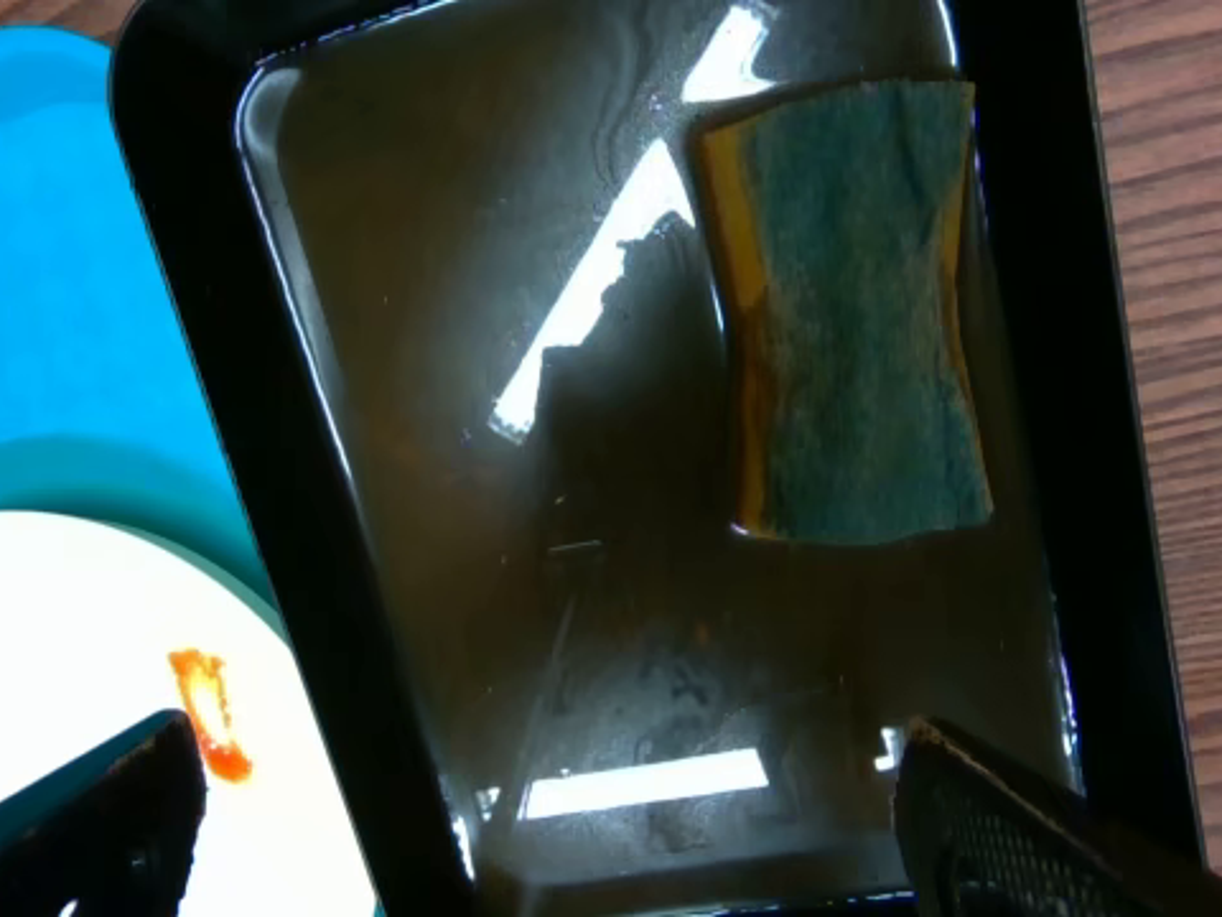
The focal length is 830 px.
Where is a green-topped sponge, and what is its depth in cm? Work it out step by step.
Location: (838, 169)
Endpoints: (834, 92), (854, 543)
Span in the image = √((854 − 834)² + (543 − 92)²) = 451 px
True span ≈ 9.3 cm
Depth = focal length × true span ÷ span in the image = 830 × 9.3 ÷ 451 = 17.1 cm
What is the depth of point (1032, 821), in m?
0.069
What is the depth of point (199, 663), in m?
0.244
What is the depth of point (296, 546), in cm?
20.4
